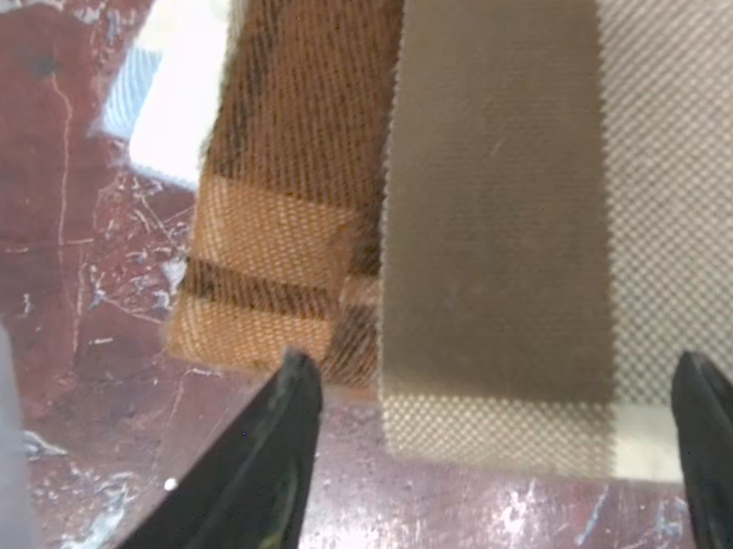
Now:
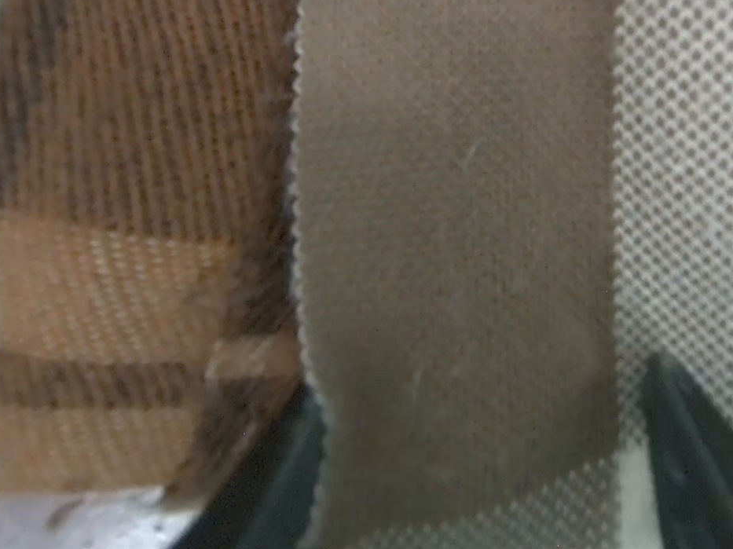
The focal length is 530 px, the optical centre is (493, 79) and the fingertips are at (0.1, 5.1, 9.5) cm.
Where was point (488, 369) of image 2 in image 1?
[500, 296]
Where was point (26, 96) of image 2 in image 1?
[246, 113]
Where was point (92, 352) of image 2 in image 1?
[275, 274]
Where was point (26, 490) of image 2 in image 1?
[233, 363]
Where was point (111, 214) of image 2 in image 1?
[289, 186]
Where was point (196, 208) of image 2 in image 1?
[337, 184]
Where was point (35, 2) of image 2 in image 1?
[252, 57]
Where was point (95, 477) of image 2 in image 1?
[272, 360]
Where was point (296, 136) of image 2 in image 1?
[391, 132]
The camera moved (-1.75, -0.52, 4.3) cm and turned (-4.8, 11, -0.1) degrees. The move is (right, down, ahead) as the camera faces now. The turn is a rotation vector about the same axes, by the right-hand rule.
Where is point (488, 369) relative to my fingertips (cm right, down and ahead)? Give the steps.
Same point in image 1: (500, 296)
Lens distortion: small
Corrected for the turn = (500, 296) rotated by (4.8, -11, 0.1) degrees = (398, 249)
Parallax in y = 249 − 369 = -120 px
Pixels from centre = 249 − 79 = 170 px
Depth = (focal length × move down − pixels from centre × move ahead) ÷ parallax = (530 × (-0.52) − 170 × 4.3) ÷ (-120) = (-275.6 − 731) ÷ (-120) = -1006.6 ÷ (-120) = 8.4 cm
Right of the camera ≈ -0.1 cm
Down from the camera ≈ 4.3 cm
Offset = (right, down, depth) − fingertips = (-0.1, 4.3, 8.4) − (0.1, 5.1, 9.5) = (-0.2, -0.8, -1.1) cm
Would closing now pinch that exact spot? maybe
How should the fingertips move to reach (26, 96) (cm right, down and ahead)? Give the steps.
Same point in image 1: (246, 113)
Lens distortion: small
Corrected for the turn = (246, 113) rotated by (4.8, -11, 0.1) degrees = (109, 69)
Parallax in x = 109 − 26 = 83 px
Pixels from centre = 109 − 493 = -384 px
Depth = (focal length × move right − pixels from centre × move ahead) ÷ parallax = (530 × (-1.75) − (-384) × 4.3) ÷ 83 = (-927.5 − (-1651.2)) ÷ 83 = 723.7 ÷ 83 = 8.7 cm
Right of the camera = (x − centre x) × depth ÷ focal length = (26 − 493) × 8.7 ÷ 530 = -7.7 cm
Down from the camera = (y − centre y) × depth ÷ focal length = (96 − 79) × 8.7 ÷ 530 = 0.3 cm
Offset = (right, down, depth) − fingertips = (-7.7, 0.3, 8.7) − (0.1, 5.1, 9.5) = (-7.8, -4.8, -0.8) cm
Would closing now pinch that exact spot? no
